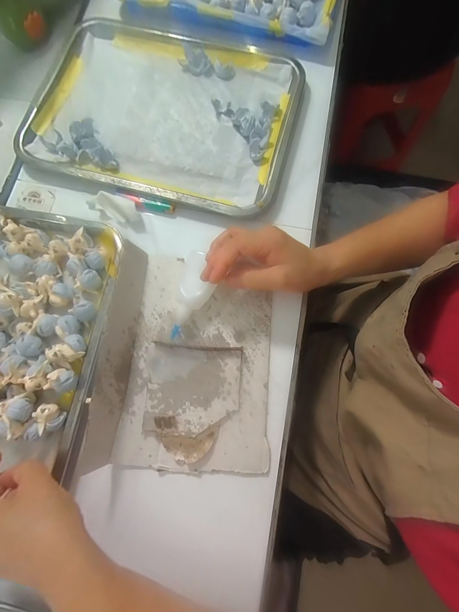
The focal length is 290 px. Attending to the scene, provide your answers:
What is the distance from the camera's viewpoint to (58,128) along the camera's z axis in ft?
1.287

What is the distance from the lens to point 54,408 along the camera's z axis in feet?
0.955

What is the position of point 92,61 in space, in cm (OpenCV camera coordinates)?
(-20.6, -36.6, 43.0)

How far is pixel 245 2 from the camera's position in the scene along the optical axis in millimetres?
415

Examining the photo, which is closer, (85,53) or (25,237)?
(25,237)

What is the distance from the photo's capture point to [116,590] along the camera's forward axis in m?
0.207

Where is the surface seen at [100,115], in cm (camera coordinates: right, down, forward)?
(-18.2, -27.0, 40.5)

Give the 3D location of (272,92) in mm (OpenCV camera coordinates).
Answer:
(61, -305, 410)

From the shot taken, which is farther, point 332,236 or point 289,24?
point 332,236

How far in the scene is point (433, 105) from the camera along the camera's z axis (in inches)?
35.29

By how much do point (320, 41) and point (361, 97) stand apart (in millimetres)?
565

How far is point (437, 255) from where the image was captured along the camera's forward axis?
0.269 m

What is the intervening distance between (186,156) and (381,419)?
1.250 ft

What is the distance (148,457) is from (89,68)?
1.789 ft

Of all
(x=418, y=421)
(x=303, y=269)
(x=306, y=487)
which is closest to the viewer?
(x=418, y=421)

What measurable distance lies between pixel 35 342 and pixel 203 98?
0.380 meters

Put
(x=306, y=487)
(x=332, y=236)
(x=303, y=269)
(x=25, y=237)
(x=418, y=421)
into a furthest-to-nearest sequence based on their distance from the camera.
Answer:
1. (x=332, y=236)
2. (x=306, y=487)
3. (x=25, y=237)
4. (x=303, y=269)
5. (x=418, y=421)

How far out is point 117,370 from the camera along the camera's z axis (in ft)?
0.989

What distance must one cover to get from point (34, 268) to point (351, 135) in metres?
1.120

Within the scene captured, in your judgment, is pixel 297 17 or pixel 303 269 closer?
pixel 303 269

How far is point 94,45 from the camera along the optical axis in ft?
1.422

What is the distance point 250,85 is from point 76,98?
0.251 meters

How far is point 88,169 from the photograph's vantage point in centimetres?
37.7
